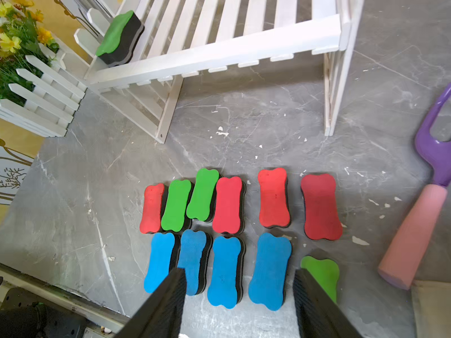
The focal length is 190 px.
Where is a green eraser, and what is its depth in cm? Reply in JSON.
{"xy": [200, 204], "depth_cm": 26.7}
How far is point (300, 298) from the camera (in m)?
0.09
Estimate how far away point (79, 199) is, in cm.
37.2
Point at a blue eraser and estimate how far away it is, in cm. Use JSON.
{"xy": [266, 286], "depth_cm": 20.8}
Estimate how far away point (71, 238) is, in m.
0.34
